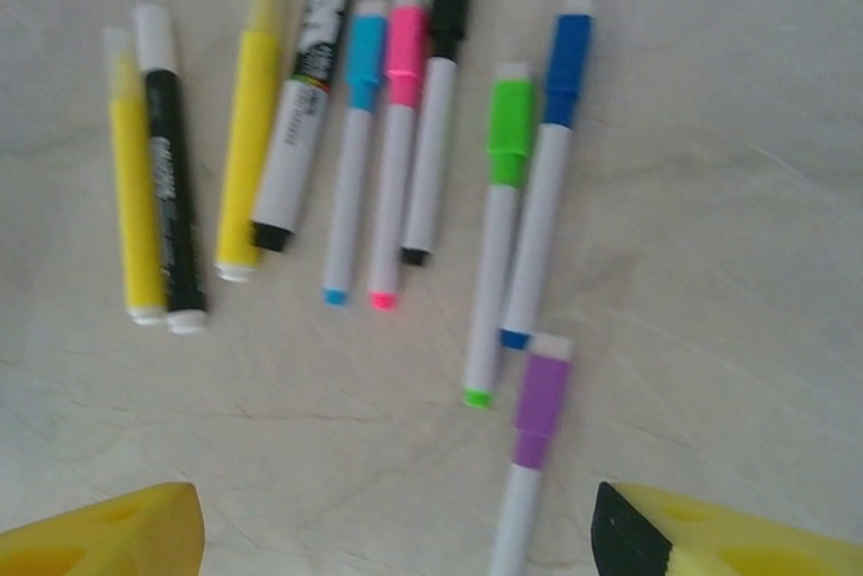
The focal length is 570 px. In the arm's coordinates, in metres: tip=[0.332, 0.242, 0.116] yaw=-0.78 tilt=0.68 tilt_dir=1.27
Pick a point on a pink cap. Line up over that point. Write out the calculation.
Pink cap: at (408, 48)
Where the gripper would land: (508, 441)
Offset right in the image ≈ -0.026 m
Offset up in the image ≈ 0.134 m
Image right, in the arm's axes = (cos(yaw), sin(yaw)) = (cos(-0.78), sin(-0.78)) = (0.711, -0.703)
Image up, in the arm's axes = (-sin(yaw), cos(yaw)) = (0.703, 0.711)
Move = offset right · image right + offset up · image up = -0.026 · (0.711, -0.703) + 0.134 · (0.703, 0.711) = (0.076, 0.114) m
Goal = tip + move = (0.332, 0.242) + (0.076, 0.114) = (0.408, 0.356) m
Distance to move = √(0.076² + 0.114²) = 0.137 m
Already lined up (within 0.02 m)? 0.137 ≥ 0.02, so no
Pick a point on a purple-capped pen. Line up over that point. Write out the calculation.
Purple-capped pen: at (529, 514)
Where the gripper would land: (508, 441)
Offset right in the image ≈ 0.007 m
Offset up in the image ≈ -0.023 m
Image right, in the arm's axes = (cos(yaw), sin(yaw)) = (cos(-0.78), sin(-0.78)) = (0.711, -0.703)
Image up, in the arm's axes = (-sin(yaw), cos(yaw)) = (0.703, 0.711)
Move = offset right · image right + offset up · image up = 0.007 · (0.711, -0.703) + (-0.023) · (0.703, 0.711) = (-0.011, -0.021) m
Goal = tip + move = (0.332, 0.242) + (-0.011, -0.021) = (0.321, 0.221) m
Distance to move = √((-0.011)² + (-0.021)²) = 0.024 m
Already lined up (within 0.02 m)? 0.024 ≥ 0.02, so no
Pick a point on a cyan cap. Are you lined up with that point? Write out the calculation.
Cyan cap: at (368, 53)
Where the gripper would land: (508, 441)
Offset right in the image ≈ -0.042 m
Offset up in the image ≈ 0.138 m
Image right, in the arm's axes = (cos(yaw), sin(yaw)) = (cos(-0.78), sin(-0.78)) = (0.711, -0.703)
Image up, in the arm's axes = (-sin(yaw), cos(yaw)) = (0.703, 0.711)
Move = offset right · image right + offset up · image up = -0.042 · (0.711, -0.703) + 0.138 · (0.703, 0.711) = (0.067, 0.128) m
Goal = tip + move = (0.332, 0.242) + (0.067, 0.128) = (0.399, 0.370) m
Distance to move = √(0.067² + 0.128²) = 0.144 m
Lined up (within 0.02 m)? 0.144 ≥ 0.02, so no
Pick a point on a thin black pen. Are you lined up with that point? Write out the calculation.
Thin black pen: at (171, 194)
Where the gripper would land: (508, 441)
Offset right in the image ≈ -0.130 m
Offset up in the image ≈ 0.096 m
Image right, in the arm's axes = (cos(yaw), sin(yaw)) = (cos(-0.78), sin(-0.78)) = (0.711, -0.703)
Image up, in the arm's axes = (-sin(yaw), cos(yaw)) = (0.703, 0.711)
Move = offset right · image right + offset up · image up = -0.130 · (0.711, -0.703) + 0.096 · (0.703, 0.711) = (-0.025, 0.160) m
Goal = tip + move = (0.332, 0.242) + (-0.025, 0.160) = (0.307, 0.402) m
Distance to move = √((-0.025)² + 0.160²) = 0.162 m
Lined up (within 0.02 m)? 0.162 ≥ 0.02, so no
